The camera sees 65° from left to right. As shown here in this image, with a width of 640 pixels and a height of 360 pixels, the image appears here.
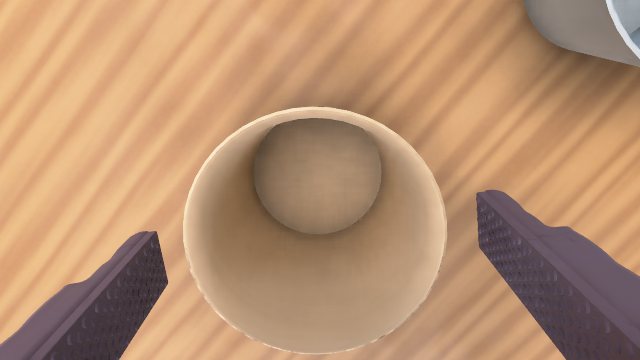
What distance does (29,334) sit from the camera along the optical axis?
0.436 ft

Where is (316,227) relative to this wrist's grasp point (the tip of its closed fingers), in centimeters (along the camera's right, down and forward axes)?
(-0.1, 0.0, 4.7)

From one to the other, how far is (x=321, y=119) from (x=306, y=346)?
0.108 meters

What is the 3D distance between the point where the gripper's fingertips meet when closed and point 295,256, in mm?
28

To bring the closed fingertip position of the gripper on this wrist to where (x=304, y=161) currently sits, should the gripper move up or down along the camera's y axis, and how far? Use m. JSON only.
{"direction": "up", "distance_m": 0.033}

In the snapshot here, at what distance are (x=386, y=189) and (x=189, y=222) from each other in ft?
0.335

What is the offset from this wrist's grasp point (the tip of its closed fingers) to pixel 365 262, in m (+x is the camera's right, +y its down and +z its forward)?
(0.020, 0.011, 0.008)

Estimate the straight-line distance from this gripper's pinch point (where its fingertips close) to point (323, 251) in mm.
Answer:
32

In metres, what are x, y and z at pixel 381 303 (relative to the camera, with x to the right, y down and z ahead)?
(0.022, 0.045, 0.184)

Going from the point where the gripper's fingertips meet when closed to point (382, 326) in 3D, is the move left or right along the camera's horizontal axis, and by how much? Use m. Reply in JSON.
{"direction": "right", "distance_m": 0.022}

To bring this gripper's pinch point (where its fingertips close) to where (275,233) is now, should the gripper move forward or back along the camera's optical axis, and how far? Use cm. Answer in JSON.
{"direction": "forward", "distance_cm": 3.4}

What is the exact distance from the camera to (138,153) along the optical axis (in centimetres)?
24.8

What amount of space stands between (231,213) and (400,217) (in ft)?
0.227

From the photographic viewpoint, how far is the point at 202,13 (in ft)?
0.757

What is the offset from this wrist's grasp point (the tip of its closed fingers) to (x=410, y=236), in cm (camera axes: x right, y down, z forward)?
(3.5, -0.3, -1.6)

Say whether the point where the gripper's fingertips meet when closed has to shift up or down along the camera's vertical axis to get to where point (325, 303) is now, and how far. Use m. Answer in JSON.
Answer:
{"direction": "down", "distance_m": 0.024}

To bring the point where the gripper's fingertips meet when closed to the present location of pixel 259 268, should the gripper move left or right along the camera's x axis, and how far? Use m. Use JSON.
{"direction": "left", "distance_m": 0.024}

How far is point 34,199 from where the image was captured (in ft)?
0.834

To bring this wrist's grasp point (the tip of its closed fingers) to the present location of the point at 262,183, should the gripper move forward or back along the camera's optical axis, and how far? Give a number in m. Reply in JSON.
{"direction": "forward", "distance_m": 0.041}

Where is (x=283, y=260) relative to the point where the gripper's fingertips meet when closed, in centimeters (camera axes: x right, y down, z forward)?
(-1.5, 1.2, 1.6)
